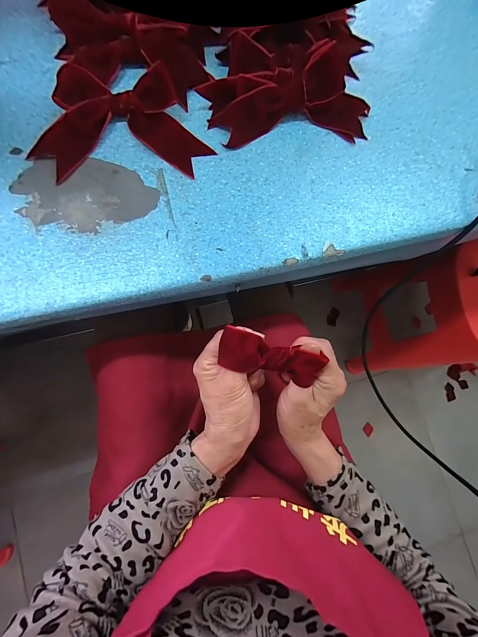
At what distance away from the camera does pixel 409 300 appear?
3.534 ft

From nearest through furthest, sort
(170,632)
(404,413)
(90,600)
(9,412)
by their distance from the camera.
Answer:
(170,632) < (90,600) < (9,412) < (404,413)

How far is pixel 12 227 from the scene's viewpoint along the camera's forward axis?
24.1cm

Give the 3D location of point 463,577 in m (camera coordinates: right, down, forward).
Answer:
(0.760, 0.876, 0.913)

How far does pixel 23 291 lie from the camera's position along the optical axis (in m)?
0.234

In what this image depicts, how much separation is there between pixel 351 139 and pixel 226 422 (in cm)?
31.9

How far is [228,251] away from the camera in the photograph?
0.855 feet

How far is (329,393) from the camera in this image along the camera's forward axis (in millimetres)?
251

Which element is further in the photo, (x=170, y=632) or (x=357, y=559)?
(x=357, y=559)

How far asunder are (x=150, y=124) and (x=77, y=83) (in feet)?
0.230

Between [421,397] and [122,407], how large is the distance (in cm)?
110.3

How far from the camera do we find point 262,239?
266mm

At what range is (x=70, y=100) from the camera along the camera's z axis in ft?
0.814

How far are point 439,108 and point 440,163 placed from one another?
0.071 meters

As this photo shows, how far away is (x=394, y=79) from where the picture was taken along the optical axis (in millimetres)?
308

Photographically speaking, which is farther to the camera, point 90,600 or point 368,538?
point 368,538

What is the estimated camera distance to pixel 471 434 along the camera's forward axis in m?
1.033

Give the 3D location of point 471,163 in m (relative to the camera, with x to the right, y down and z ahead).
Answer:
(0.261, -0.174, 0.302)

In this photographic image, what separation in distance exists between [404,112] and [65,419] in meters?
1.254

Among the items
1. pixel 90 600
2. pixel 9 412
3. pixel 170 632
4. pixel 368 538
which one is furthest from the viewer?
pixel 9 412

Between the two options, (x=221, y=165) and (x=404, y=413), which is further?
(x=404, y=413)

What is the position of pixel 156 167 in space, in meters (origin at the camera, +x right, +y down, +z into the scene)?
(-0.081, -0.148, 0.264)

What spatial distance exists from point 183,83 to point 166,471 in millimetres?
386
